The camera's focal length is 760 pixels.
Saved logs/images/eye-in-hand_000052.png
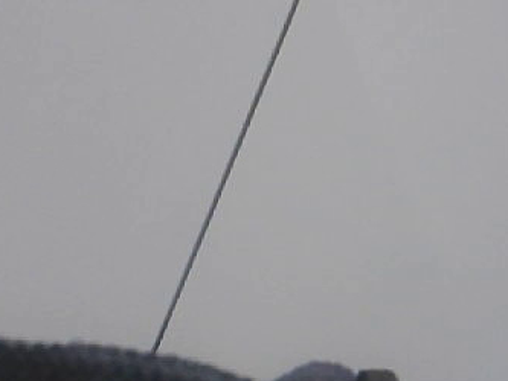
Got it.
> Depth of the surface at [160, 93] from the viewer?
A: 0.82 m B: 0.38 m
A
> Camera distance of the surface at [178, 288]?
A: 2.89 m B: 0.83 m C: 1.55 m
B
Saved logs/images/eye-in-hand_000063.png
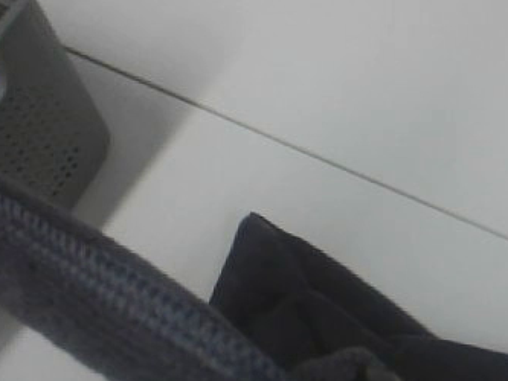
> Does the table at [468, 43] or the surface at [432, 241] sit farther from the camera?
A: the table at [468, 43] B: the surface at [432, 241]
A
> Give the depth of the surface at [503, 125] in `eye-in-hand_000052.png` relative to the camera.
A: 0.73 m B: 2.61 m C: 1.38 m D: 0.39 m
A
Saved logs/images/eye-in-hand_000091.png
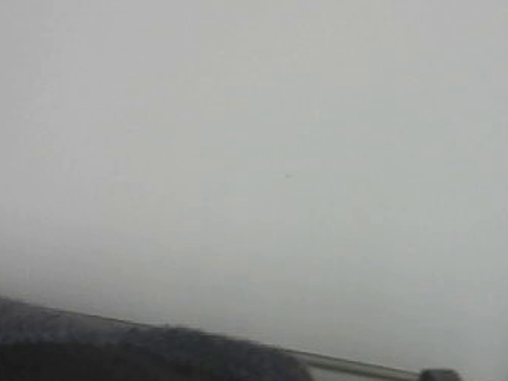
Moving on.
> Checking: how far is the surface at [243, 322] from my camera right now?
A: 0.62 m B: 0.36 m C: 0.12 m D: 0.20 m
D
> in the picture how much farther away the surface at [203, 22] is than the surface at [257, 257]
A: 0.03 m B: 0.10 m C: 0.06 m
C
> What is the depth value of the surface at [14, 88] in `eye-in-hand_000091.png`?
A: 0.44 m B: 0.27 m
B
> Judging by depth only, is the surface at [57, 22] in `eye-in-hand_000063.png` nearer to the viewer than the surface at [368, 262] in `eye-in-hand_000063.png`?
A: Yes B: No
B
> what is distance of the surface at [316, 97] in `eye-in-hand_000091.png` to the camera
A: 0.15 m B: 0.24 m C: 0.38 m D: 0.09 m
B
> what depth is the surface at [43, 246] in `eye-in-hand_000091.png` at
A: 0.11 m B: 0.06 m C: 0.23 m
C
